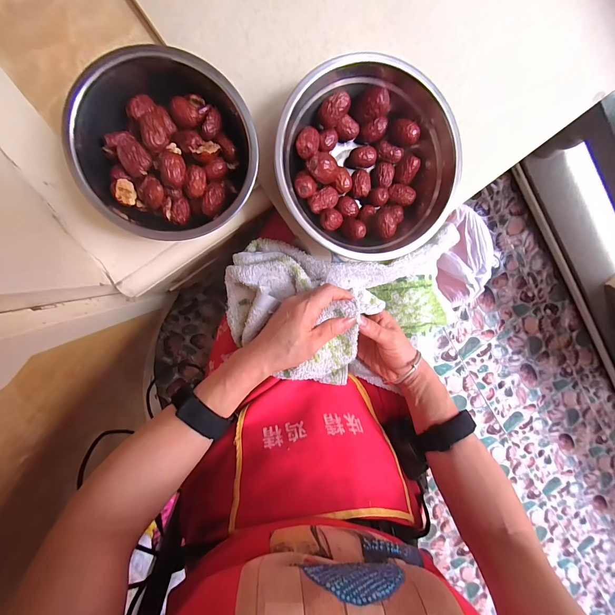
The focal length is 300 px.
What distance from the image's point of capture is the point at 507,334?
899 mm

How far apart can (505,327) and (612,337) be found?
0.34 metres

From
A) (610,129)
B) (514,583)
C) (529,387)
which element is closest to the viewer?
(514,583)

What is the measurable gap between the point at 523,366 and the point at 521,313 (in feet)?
0.56

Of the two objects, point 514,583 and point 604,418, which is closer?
point 514,583

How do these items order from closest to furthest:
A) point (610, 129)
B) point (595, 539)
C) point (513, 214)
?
1. point (610, 129)
2. point (513, 214)
3. point (595, 539)

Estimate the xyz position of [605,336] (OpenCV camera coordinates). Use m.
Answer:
(0.920, 0.089, 0.916)

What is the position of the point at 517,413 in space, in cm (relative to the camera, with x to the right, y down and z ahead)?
(66.8, 33.7, 94.3)

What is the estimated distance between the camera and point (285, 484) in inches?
11.67

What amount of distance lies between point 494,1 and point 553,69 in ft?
0.37

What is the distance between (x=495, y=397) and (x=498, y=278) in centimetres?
36.8

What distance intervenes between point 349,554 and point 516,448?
3.250 ft

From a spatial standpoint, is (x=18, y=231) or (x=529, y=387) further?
(x=529, y=387)

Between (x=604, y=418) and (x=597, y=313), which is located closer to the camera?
(x=597, y=313)

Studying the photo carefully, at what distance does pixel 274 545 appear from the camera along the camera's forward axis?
24.9 centimetres

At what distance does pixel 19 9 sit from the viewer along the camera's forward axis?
0.30 m

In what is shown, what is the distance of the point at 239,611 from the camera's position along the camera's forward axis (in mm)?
168

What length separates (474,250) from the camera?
617 millimetres

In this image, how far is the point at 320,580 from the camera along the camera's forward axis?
0.19m

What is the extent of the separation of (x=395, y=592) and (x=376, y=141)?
0.40 meters

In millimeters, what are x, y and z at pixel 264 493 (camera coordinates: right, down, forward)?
(-42, 183, 292)

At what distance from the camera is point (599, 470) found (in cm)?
103.0

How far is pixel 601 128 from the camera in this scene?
2.100 feet
